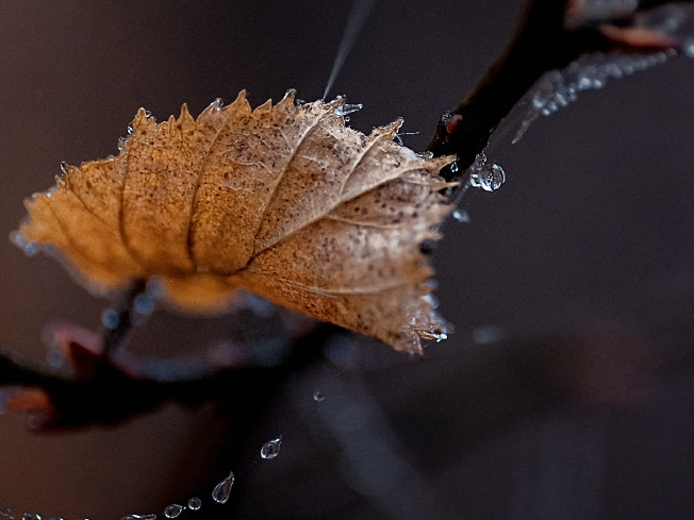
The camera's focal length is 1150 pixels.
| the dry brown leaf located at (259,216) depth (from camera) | 6.4 centimeters |
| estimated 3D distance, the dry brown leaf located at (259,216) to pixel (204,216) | 0.3 centimeters |
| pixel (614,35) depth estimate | 6.2 centimeters |
